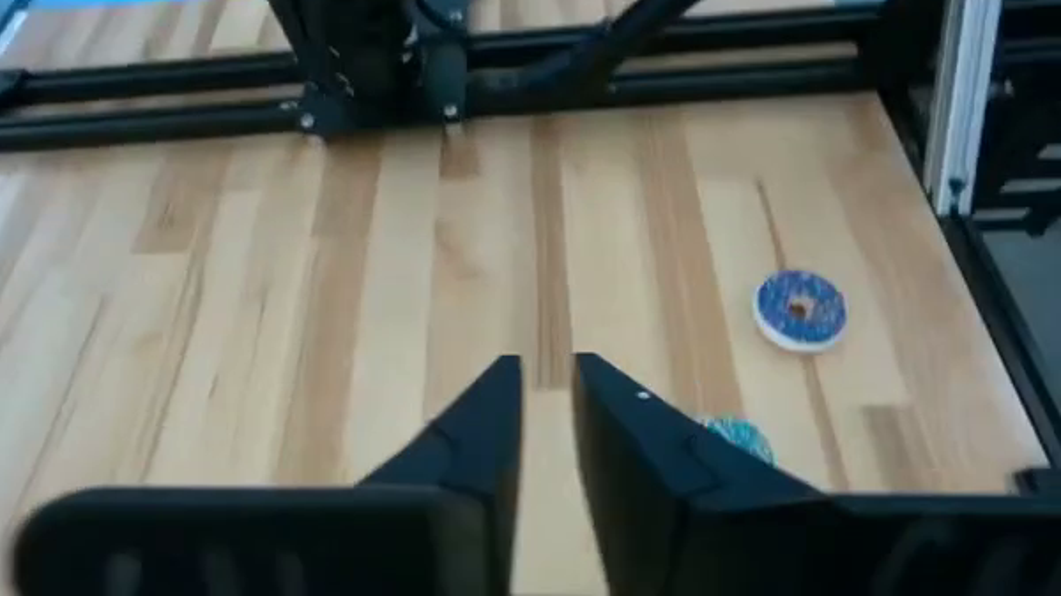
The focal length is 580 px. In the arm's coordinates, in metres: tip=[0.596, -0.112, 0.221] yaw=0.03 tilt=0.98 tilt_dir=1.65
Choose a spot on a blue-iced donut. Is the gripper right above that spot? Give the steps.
Blue-iced donut: at (800, 301)
Spot straight below the gripper: (558, 575)
Gap right in the image ≈ 0.143 m
Gap up in the image ≈ 0.130 m
Image right, in the arm's axes = (cos(yaw), sin(yaw)) = (cos(0.03), sin(0.03)) = (1.000, 0.030)
Image up, in the arm's axes = (-sin(yaw), cos(yaw)) = (-0.030, 1.000)
Move = gap right * image right + gap up * image up = 0.143 * (1.000, 0.030) + 0.130 * (-0.030, 1.000) = (0.139, 0.134) m
New position = tip + move = (0.596, -0.112) + (0.139, 0.134) = (0.735, 0.022) m
Length of the move = sqrt(0.139^2 + 0.134^2) = 0.193 m
Lined up (within 0.02 m)? 0.193 >= 0.02, so no
